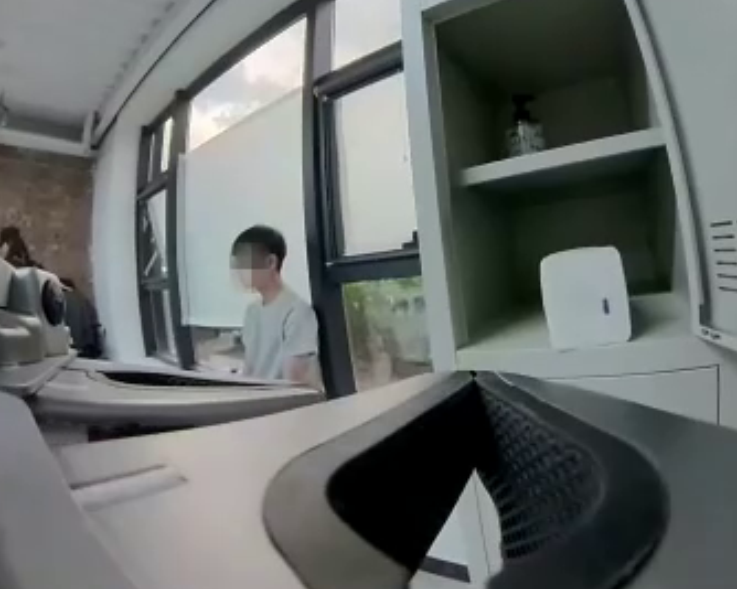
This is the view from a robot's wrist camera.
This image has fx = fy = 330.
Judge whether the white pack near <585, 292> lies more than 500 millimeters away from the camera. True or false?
false

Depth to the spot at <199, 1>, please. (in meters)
about 1.559 meters

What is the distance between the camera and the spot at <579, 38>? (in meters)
about 0.332 meters

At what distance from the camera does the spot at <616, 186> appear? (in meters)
about 0.489 meters

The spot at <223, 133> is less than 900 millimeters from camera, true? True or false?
false

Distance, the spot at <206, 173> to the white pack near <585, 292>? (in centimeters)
about 247.5 centimeters

